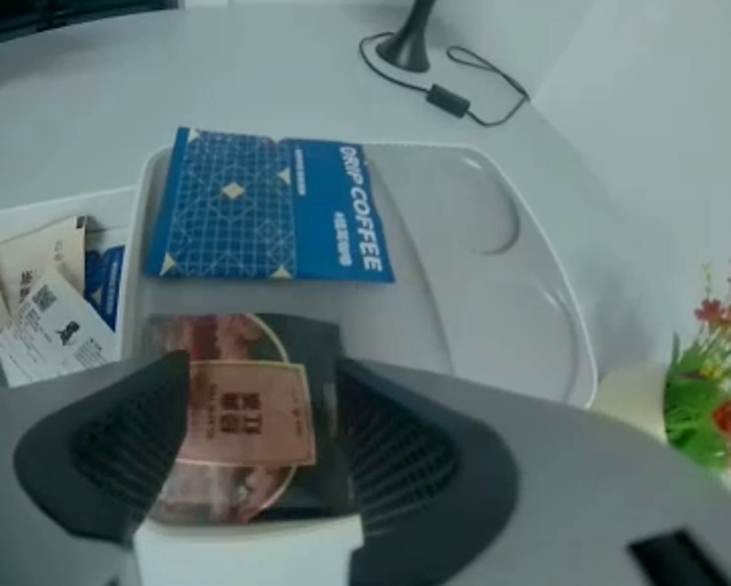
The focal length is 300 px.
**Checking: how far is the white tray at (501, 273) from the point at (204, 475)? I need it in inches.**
I get 7.1 in.

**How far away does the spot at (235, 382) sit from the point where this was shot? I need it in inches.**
It's roughly 4.4 in from the lens.

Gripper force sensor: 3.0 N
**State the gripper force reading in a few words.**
3.0 N

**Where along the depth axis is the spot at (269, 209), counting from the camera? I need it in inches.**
It's 5.7 in away.

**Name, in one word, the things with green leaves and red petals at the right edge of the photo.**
Flowers

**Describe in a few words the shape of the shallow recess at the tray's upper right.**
Rounded, with a curved edge

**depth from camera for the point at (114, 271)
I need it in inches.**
5.7 in from the camera.

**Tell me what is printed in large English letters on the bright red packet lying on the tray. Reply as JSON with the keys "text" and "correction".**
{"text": "DRIP COFFEE", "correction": "The packet with that lettering is blue, not red."}

